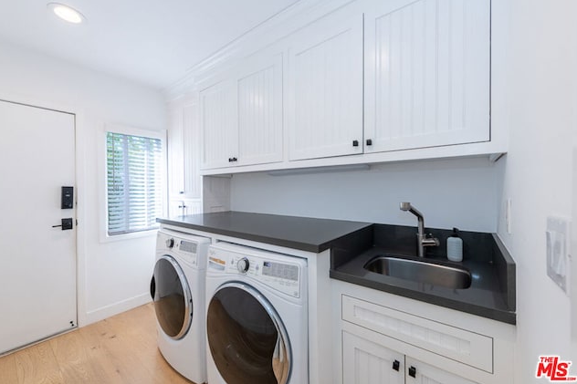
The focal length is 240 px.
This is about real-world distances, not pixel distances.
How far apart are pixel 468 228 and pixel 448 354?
0.74 metres

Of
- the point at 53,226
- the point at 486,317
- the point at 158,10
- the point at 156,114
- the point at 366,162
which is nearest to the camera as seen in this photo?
the point at 486,317

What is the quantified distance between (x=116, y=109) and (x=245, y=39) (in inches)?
65.0

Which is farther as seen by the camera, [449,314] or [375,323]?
[375,323]

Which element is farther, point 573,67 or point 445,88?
point 445,88

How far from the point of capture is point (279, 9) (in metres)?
1.58

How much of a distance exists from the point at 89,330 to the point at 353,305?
2.55 m

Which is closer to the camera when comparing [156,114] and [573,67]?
[573,67]

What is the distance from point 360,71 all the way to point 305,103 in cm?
37

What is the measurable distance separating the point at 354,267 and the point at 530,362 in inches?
25.3

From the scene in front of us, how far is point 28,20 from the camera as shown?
167 cm

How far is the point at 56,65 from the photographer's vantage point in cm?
216

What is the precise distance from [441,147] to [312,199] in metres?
1.02

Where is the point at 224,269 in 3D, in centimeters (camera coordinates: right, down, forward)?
(-36, 43, 134)

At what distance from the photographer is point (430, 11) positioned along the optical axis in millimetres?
1092

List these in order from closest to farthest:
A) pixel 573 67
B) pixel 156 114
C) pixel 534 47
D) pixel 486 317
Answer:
pixel 573 67, pixel 534 47, pixel 486 317, pixel 156 114

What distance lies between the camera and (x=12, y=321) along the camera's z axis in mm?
1927

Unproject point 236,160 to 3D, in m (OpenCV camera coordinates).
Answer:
(-0.43, -0.26, 1.96)

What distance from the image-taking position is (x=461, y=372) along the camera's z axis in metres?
0.83

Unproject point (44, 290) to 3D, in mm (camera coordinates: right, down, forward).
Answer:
(-2114, 853, 2080)

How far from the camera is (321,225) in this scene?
63.6 inches

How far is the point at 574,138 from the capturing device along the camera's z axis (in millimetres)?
354

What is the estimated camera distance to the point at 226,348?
133 cm
